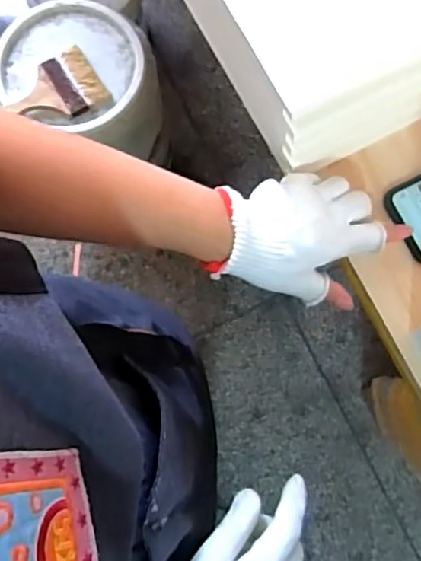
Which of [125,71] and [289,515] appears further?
[125,71]

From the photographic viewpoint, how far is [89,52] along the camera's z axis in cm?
97.0

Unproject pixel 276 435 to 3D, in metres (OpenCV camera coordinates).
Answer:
(0.149, 0.342, 1.310)

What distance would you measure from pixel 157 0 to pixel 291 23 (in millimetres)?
700

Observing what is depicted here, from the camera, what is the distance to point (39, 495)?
26.3 cm

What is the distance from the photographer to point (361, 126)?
1.628 feet

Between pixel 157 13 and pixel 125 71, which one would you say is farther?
pixel 157 13

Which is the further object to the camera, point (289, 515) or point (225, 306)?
point (225, 306)

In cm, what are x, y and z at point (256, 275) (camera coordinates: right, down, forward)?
(3.6, -0.4, 44.6)

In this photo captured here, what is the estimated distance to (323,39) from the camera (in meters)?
0.817

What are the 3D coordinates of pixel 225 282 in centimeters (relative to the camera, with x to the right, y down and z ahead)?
(3.7, 0.4, 134.3)

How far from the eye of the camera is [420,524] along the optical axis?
4.067 feet

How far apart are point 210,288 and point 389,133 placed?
2.757 feet

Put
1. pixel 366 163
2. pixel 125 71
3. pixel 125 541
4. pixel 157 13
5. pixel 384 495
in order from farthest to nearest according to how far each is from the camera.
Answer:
1. pixel 157 13
2. pixel 384 495
3. pixel 125 71
4. pixel 366 163
5. pixel 125 541

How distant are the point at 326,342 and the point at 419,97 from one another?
86.1 cm

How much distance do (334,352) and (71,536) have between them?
1086mm

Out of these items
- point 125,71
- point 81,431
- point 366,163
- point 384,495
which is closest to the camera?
point 81,431

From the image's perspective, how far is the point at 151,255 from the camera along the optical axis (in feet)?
4.508

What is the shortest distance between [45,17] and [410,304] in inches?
31.43

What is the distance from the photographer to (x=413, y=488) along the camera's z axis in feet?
4.132

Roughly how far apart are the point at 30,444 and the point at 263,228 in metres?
0.238

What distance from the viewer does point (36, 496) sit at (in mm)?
261

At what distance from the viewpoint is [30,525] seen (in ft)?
0.827
